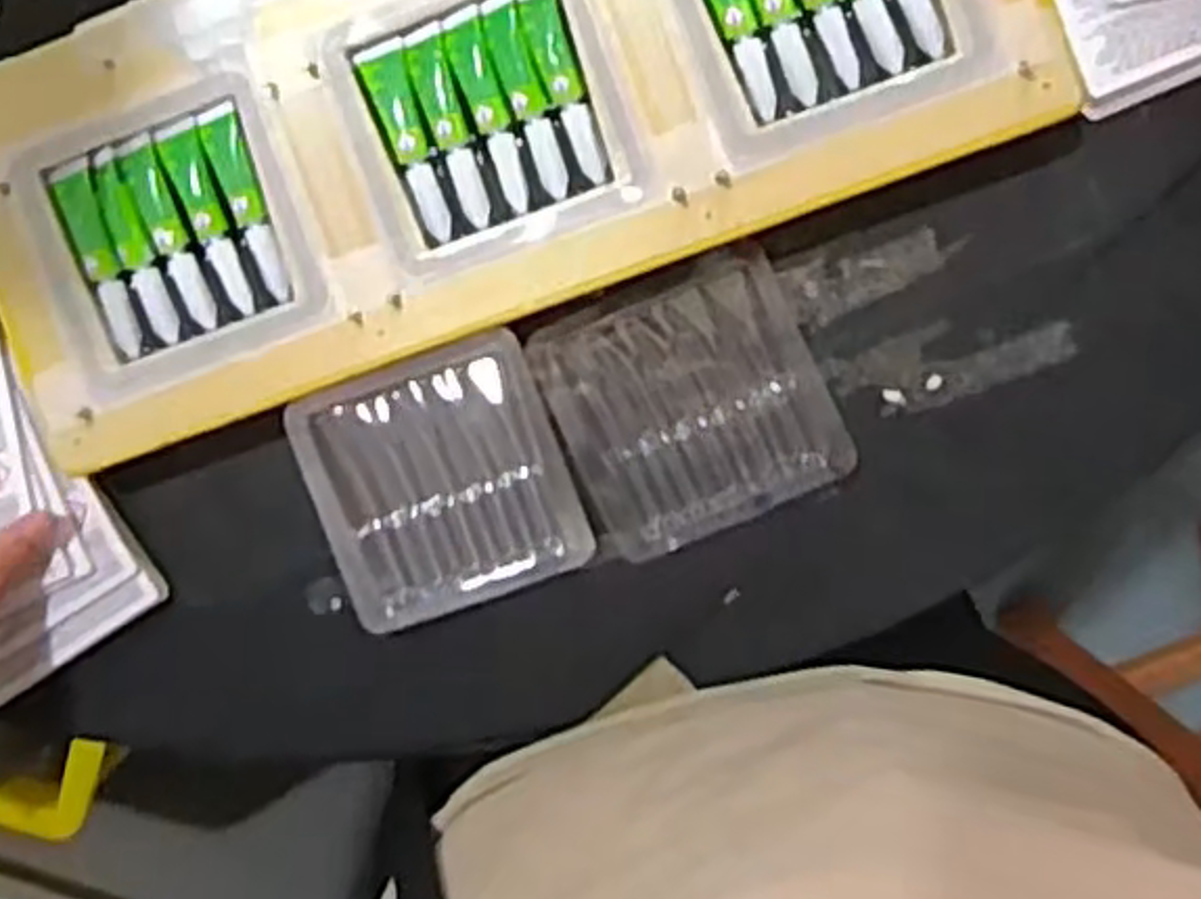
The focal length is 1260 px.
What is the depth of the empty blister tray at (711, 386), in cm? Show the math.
Endpoints: (567, 455), (812, 353)
Actual size ≈ 10.8 cm
Apparent size = sqrt((812 - 567)^2 + (455 - 353)^2) = 265 px
Distance from the camera = focal length * actual size / apparent size = 1260 * 10.8 / 265 = 51.4 cm
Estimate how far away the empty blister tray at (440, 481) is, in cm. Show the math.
Endpoints: (395, 365), (485, 602)
Actual size ≈ 10.6 cm
Apparent size = sqrt((485 - 395)^2 + (602 - 365)^2) = 254 px
Distance from the camera = focal length * actual size / apparent size = 1260 * 10.6 / 254 = 52.6 cm
